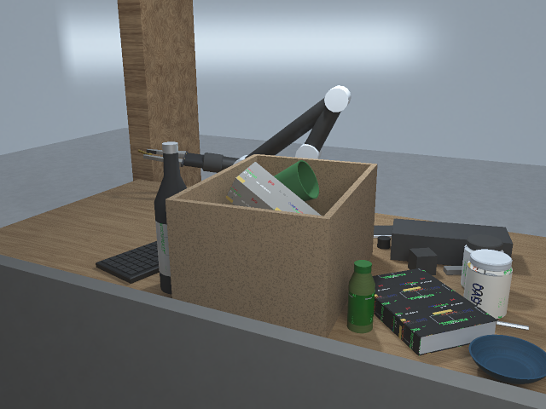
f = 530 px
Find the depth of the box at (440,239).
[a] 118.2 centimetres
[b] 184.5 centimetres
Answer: a
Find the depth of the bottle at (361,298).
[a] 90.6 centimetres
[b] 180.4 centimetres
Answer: a
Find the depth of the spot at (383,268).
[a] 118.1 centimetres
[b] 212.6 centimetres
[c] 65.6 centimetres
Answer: a
